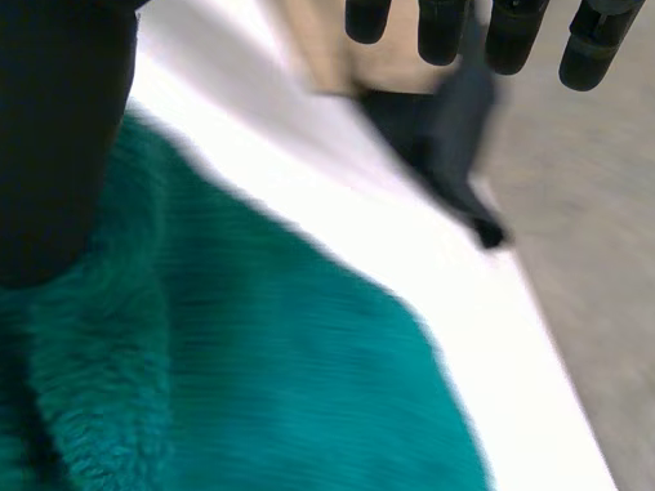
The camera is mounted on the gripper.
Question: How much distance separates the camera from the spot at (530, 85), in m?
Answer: 0.774 meters.

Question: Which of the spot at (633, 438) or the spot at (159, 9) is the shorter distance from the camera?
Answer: The spot at (159, 9).

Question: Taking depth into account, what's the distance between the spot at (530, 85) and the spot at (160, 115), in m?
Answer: 0.676 meters.

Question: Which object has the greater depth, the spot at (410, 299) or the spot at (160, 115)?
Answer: The spot at (410, 299).

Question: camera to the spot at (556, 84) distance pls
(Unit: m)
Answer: 0.745 meters.

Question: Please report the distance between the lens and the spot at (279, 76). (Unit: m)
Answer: 0.378 meters.

